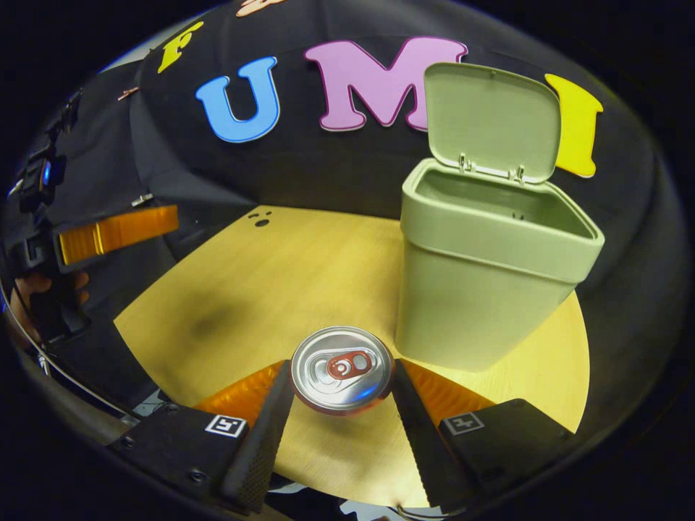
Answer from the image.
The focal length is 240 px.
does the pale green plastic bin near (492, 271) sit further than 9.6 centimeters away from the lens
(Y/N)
Y
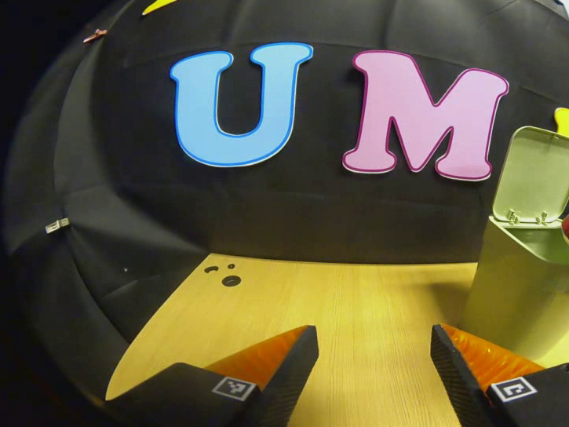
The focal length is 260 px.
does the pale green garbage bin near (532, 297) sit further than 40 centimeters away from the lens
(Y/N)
N
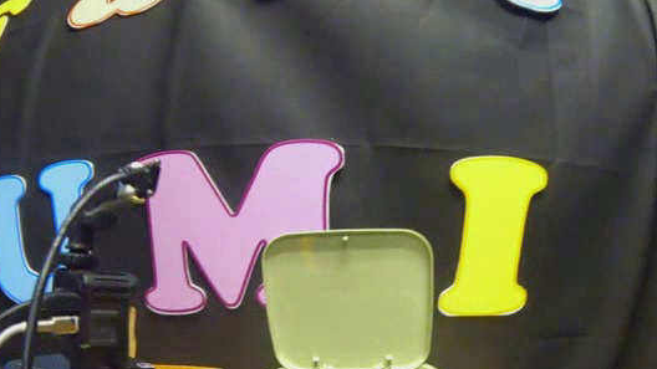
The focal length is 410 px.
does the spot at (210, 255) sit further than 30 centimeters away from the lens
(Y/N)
Y
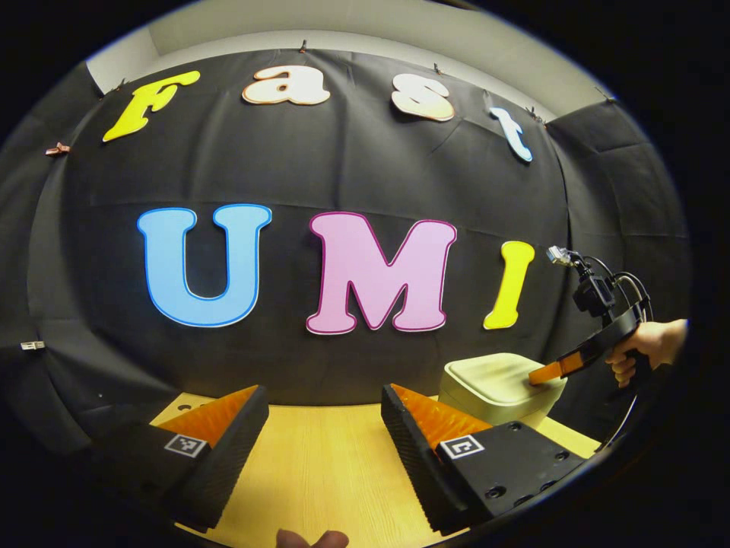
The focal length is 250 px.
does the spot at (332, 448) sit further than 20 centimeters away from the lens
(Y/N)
Y
